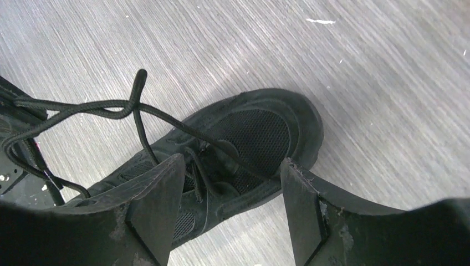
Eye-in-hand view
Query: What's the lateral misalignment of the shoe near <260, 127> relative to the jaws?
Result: 20 mm to the right
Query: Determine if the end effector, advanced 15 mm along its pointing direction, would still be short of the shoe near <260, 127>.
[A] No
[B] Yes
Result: [B] Yes
